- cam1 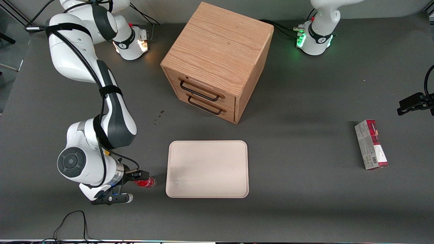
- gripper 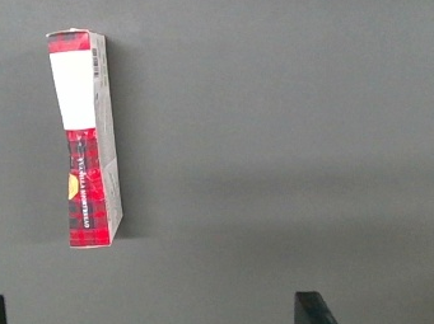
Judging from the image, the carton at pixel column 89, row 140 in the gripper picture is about 21.5 cm long.
